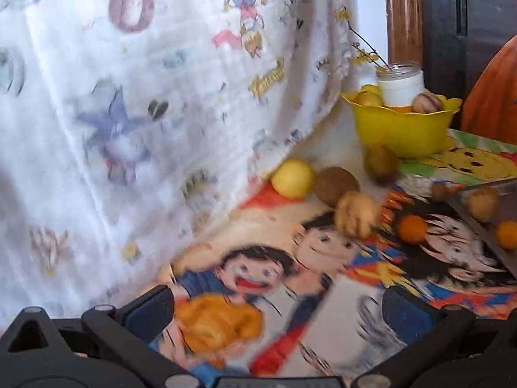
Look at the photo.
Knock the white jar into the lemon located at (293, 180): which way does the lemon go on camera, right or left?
left
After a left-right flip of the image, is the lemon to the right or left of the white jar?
right
